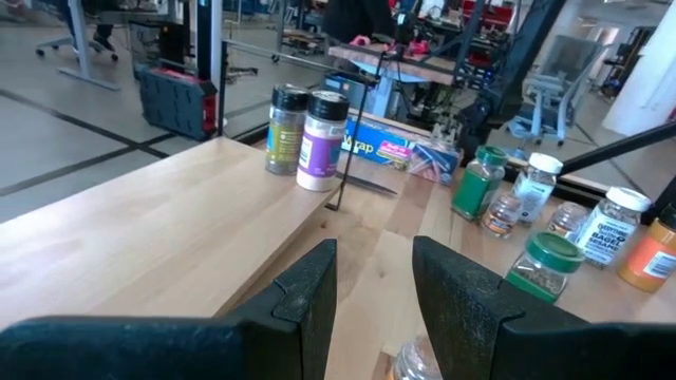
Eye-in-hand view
quick one: x, y, z of the purple label from the camera in cm? axes x right, y up, z forward.
[-2.2, 5.0, 38.9]
